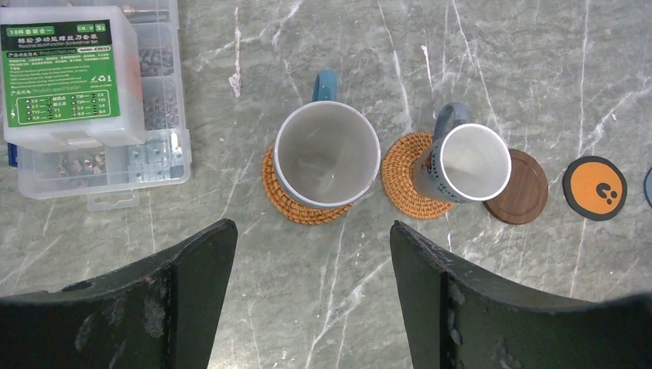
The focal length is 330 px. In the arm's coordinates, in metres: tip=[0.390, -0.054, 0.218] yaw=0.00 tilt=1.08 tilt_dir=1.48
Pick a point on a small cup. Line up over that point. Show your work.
Small cup: pixel (465, 163)
Where the gripper would land: (285, 238)
Error right in the picture ≈ 0.175 m
Error up in the picture ≈ 0.076 m
Picture right, in the arm's axes = (cos(yaw), sin(yaw)) = (cos(0.00), sin(0.00)) = (1.000, 0.000)
Picture up, in the arm's axes = (-sin(yaw), cos(yaw)) = (0.000, 1.000)
Move = error right * picture right + error up * picture up = 0.175 * (1.000, 0.000) + 0.076 * (0.000, 1.000) = (0.175, 0.076) m
Goal = tip + move = (0.390, -0.054) + (0.175, 0.076) = (0.565, 0.022) m
Distance to move = sqrt(0.175^2 + 0.076^2) = 0.191 m
Lined up before moving (within 0.02 m)? 0.191 >= 0.02, so no
